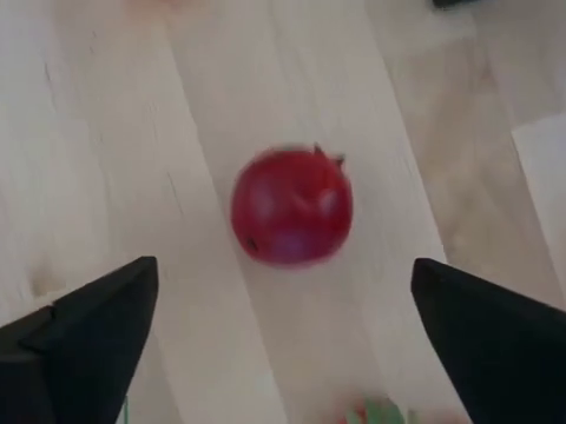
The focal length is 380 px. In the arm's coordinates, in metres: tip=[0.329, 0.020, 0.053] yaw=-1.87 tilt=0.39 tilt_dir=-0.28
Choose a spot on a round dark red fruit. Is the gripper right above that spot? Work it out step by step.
Round dark red fruit: pixel (293, 205)
Spot straight below the gripper: (281, 263)
Error right in the picture ≈ 0.003 m
Error up in the picture ≈ 0.022 m
Picture right, in the arm's axes = (cos(yaw), sin(yaw)) = (cos(-1.87), sin(-1.87)) = (-0.295, -0.956)
Picture up, in the arm's axes = (-sin(yaw), cos(yaw)) = (0.956, -0.295)
Move = error right × picture right + error up × picture up = 0.003 × (-0.295, -0.956) + 0.022 × (0.956, -0.295) = (0.020, -0.009) m
Goal = tip + move = (0.329, 0.020) + (0.020, -0.009) = (0.349, 0.011) m
Distance to move = √(0.020² + (-0.009)²) = 0.022 m
Lined up (within 0.02 m)? 0.022 ≥ 0.02, so no
